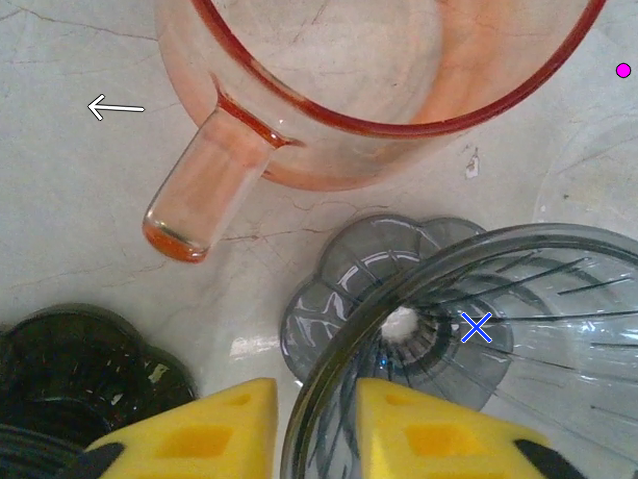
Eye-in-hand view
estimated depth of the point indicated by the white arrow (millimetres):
136
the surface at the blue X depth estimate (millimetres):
156
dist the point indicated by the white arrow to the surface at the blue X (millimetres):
159
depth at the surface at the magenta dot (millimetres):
162
